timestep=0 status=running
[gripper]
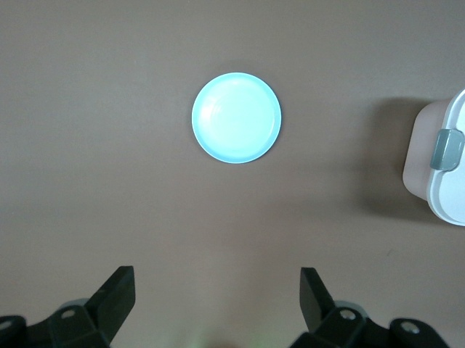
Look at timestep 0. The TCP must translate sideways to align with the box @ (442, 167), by 34.1 cm to the right.
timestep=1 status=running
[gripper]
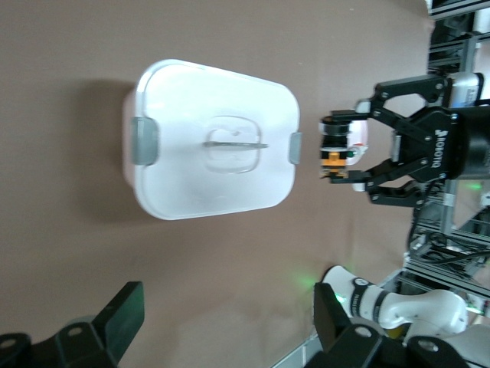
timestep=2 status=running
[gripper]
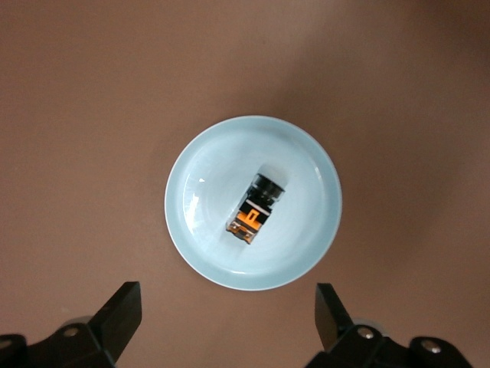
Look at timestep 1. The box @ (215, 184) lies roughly 34.3 cm from the fingertips.
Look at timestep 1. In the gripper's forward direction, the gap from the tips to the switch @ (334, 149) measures 19.4 cm.
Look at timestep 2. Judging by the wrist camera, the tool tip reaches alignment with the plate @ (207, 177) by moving up.
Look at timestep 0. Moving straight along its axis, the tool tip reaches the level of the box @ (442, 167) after 28.6 cm.
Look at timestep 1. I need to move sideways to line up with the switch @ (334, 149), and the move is 11.2 cm to the right.
